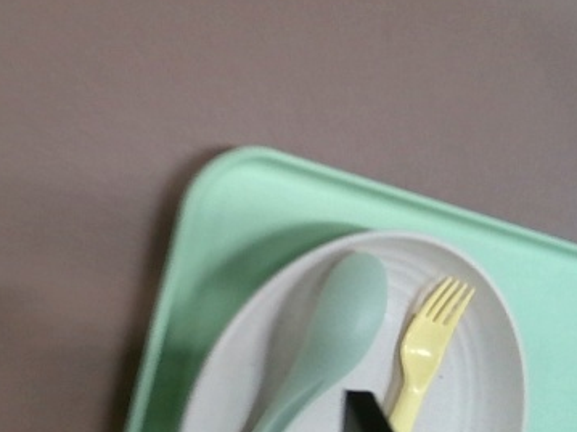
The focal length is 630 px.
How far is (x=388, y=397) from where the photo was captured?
31.8 centimetres

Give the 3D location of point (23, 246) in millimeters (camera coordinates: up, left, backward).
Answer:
(-12, 104, -233)

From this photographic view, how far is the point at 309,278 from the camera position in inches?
10.77

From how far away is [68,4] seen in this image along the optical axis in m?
0.233

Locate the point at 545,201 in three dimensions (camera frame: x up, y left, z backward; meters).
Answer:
(0.009, -0.147, -0.383)

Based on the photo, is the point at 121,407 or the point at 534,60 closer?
the point at 121,407

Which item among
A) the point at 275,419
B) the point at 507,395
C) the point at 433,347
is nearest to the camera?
the point at 275,419

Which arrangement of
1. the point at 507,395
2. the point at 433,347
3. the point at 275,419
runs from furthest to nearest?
the point at 507,395
the point at 433,347
the point at 275,419

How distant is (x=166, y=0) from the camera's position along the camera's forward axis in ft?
0.833

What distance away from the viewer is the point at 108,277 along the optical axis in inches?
9.91

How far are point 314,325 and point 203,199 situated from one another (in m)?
0.071

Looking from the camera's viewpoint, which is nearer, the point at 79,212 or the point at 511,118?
the point at 79,212

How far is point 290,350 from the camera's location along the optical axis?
0.899 feet

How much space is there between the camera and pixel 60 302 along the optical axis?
0.242 m

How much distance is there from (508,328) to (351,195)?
0.107 m

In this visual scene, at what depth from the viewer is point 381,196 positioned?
311 millimetres

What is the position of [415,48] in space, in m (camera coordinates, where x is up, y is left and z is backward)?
(0.085, -0.063, -0.324)

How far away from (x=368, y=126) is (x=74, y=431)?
0.194 m

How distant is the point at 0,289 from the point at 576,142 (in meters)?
0.333

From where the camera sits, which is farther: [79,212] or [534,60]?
[534,60]

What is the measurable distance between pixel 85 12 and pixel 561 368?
1.087 ft

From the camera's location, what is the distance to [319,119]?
0.298 metres

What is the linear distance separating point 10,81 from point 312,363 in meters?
0.168
